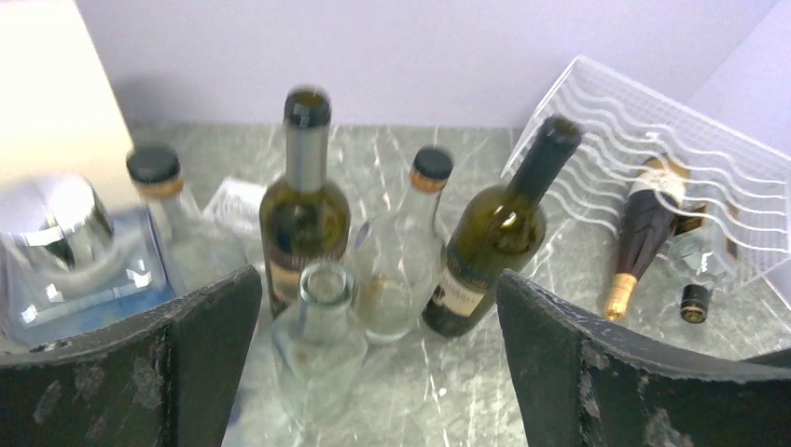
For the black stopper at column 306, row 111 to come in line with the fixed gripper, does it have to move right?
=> Yes
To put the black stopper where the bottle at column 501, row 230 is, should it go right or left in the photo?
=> Right
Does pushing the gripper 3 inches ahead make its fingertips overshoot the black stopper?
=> No
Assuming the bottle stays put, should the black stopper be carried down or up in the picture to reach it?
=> Down
